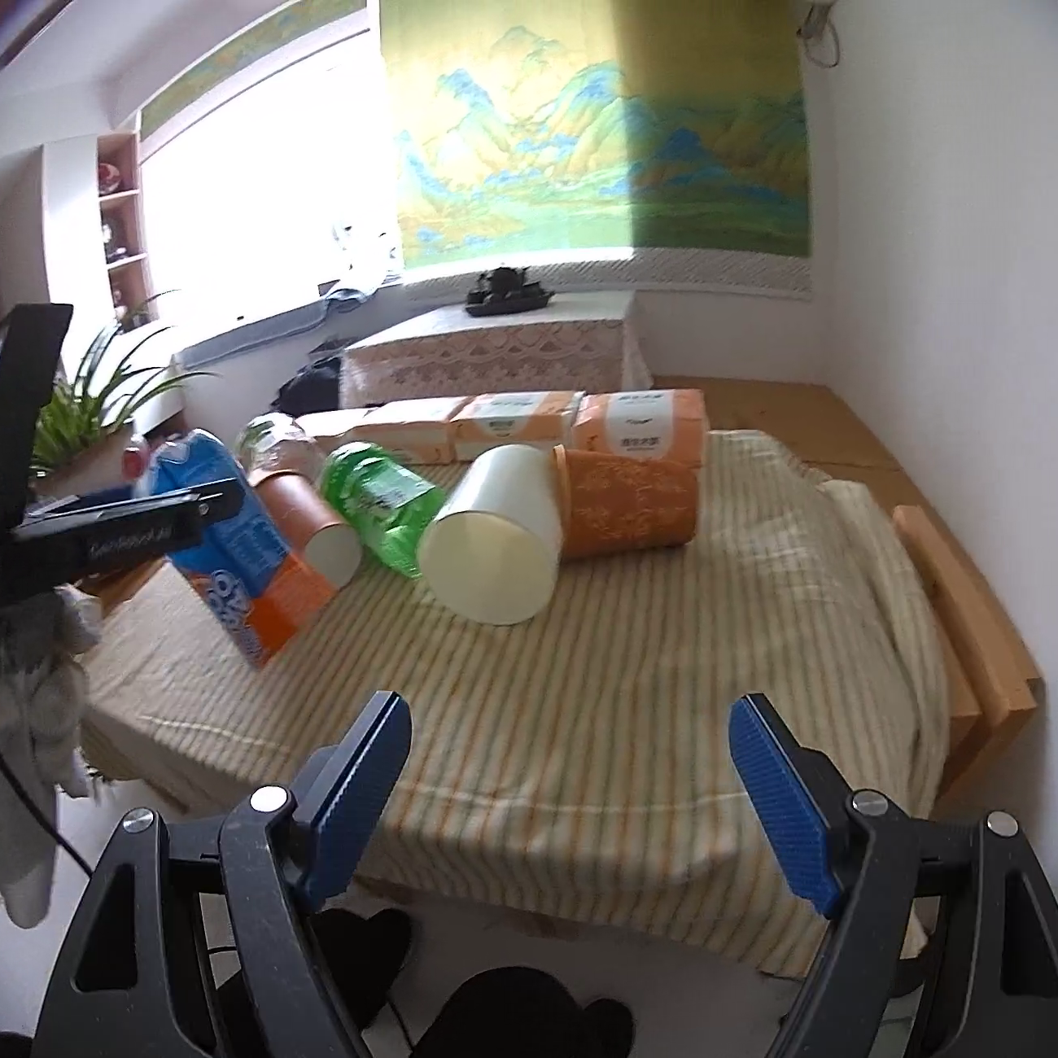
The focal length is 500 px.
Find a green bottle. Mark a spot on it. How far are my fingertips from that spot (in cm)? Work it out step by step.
Where the fingertips would meet: at (571, 701), depth ≈ 12.9 cm
Green bottle: at (386, 501), depth ≈ 29.8 cm
Forward = object depth − fingertip depth = 29.8 − 12.9 = 16.9 cm
Right of the fingertips ≈ -11.4 cm
Down from the fingertips ≈ -7.5 cm
Straight-line distance = √(forward² + right² + down²) = √(16.9² + (-11.4)² + (-7.5)²) = 21.7 cm
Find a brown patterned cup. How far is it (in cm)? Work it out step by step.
Location: (617, 501)
Edges: (624, 457), (632, 549)
Size in pixels = √((632 − 624)² + (549 − 457)²) = 92 px
True size ≈ 5.6 cm
Depth = focal length × true size ÷ size in pixels = 500 × 5.6 ÷ 92 = 30.4 cm
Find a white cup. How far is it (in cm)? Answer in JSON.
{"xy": [491, 553], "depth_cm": 25.4}
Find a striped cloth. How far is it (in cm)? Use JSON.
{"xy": [567, 780], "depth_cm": 19.8}
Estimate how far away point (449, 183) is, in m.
1.36
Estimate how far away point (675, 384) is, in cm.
162.4
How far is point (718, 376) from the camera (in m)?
1.68
